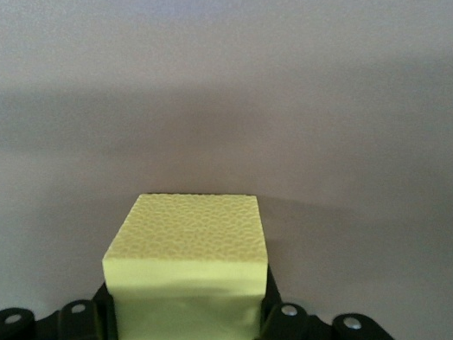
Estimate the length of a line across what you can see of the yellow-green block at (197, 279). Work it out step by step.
True size: about 5.7 cm
Edge pixels: (105, 279), (265, 279)
Apparent size = 265 - 105 = 160 px
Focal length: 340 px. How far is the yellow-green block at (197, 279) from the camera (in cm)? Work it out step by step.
Depth = focal length * true size / apparent size = 340 * 5.7 / 160 = 12.1 cm
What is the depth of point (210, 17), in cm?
13.5
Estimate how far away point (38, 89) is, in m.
0.15
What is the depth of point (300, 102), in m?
0.15
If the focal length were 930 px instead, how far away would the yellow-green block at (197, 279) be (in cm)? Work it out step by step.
Depth = focal length * true size / apparent size = 930 * 5.7 / 160 = 33.1 cm
